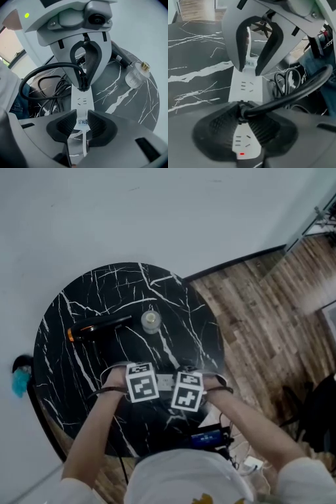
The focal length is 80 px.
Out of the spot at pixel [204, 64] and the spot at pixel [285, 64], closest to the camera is the spot at pixel [204, 64].
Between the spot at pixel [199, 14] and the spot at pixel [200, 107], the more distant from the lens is the spot at pixel [199, 14].
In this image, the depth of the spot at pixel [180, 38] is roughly 14.4 cm.
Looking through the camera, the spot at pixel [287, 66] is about 22.6 cm away.
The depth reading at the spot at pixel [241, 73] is 15.9 cm.
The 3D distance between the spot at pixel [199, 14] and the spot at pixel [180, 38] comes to 181.3 cm.
